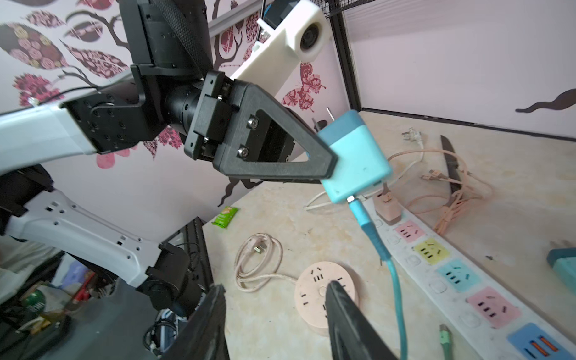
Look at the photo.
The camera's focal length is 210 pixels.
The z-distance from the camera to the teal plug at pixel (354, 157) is 0.130 metres.
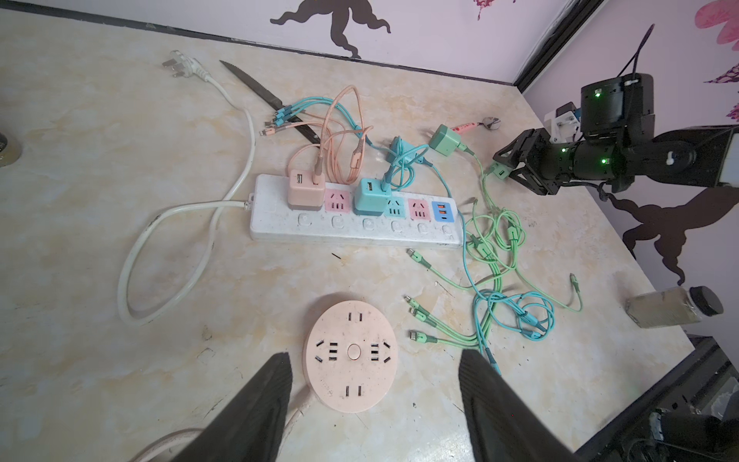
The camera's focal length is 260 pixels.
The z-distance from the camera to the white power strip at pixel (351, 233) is 0.335 metres.
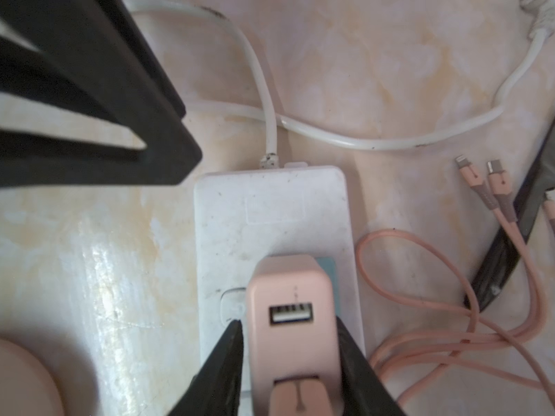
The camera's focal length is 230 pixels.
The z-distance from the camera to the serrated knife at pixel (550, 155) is 0.158 metres.
